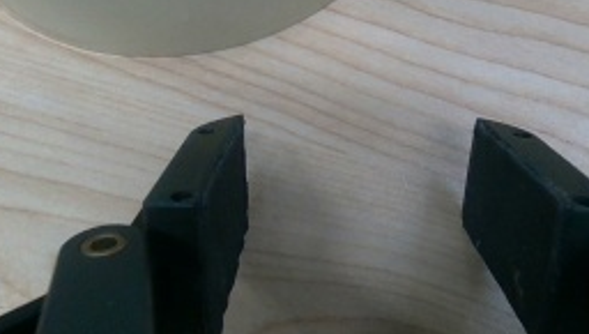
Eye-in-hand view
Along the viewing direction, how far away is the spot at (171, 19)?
The camera is 11.3 cm from the spot at (171, 19).
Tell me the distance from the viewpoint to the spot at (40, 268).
10.6 cm, roughly.
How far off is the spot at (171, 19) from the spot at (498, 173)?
My estimate is 7.7 cm.
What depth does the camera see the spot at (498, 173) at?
It's 8.2 cm away.
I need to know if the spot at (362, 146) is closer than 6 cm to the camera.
No
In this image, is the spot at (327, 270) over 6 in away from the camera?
No
